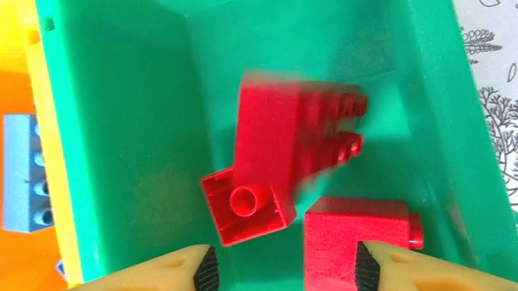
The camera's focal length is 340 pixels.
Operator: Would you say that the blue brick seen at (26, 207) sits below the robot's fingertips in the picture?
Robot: No.
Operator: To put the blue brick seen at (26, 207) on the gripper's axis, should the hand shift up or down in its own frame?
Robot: For pointing at the blue brick seen at (26, 207), the required vertical shift in the gripper's frame is down.
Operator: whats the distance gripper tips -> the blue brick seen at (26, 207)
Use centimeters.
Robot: roughly 16.1 cm
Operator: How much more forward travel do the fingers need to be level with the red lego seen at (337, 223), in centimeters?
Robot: Still 3.0 cm.
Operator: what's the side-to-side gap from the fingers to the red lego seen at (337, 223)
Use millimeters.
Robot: 19 mm to the right to line up with the red lego seen at (337, 223).
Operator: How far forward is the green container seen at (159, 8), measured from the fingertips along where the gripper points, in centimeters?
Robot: That'd be 9.8 cm.
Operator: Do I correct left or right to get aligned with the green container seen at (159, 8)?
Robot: Looks like left.
